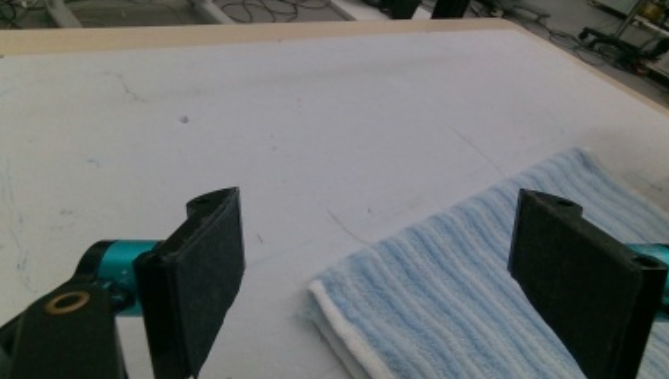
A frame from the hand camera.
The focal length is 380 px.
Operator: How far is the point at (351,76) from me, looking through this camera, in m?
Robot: ~0.331 meters.
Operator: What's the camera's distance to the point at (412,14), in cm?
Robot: ~230.4 centimeters.
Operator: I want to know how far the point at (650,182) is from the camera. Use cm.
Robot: ~32.0 centimeters.
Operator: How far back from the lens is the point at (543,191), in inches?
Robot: ~10.8 inches.
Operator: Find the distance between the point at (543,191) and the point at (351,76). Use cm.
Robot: ~17.8 centimeters.
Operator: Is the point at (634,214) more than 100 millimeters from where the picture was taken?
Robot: Yes.
